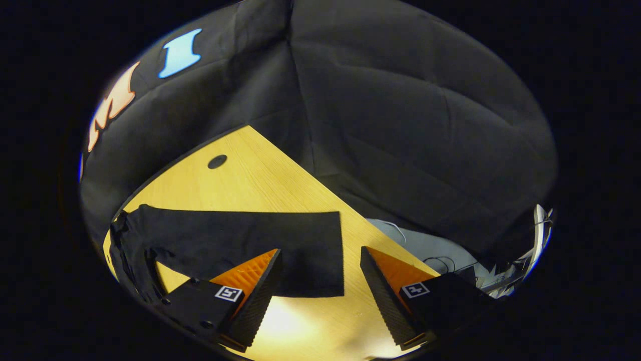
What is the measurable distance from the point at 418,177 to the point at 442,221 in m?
0.279

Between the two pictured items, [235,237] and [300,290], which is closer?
[300,290]

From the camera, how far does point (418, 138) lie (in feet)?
1.467

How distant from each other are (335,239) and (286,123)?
782mm

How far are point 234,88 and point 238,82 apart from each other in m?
0.034

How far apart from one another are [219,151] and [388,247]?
1.454 feet

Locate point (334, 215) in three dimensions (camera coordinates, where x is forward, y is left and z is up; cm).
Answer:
(21.3, -2.5, -2.8)

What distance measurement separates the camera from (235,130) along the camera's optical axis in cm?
60.5

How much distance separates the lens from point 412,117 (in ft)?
1.337

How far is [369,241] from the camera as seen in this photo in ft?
0.606

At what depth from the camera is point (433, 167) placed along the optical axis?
47.5 cm

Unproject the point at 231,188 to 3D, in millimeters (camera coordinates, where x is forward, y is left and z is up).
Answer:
(268, 151, 16)

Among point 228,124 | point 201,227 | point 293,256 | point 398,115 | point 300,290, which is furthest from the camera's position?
point 228,124

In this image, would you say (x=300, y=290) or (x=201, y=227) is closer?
(x=300, y=290)

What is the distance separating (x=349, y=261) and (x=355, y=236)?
0.119 ft

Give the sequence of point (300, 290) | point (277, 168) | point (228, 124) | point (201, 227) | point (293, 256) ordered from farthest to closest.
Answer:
1. point (228, 124)
2. point (277, 168)
3. point (201, 227)
4. point (293, 256)
5. point (300, 290)

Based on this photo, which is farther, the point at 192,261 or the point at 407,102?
the point at 407,102

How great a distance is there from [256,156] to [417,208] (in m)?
0.705

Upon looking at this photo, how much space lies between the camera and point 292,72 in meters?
0.563

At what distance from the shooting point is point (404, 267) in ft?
0.308

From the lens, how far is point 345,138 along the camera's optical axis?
692mm

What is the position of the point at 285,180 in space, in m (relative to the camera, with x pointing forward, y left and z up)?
(0.270, 0.051, 0.031)

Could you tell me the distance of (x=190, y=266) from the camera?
166mm
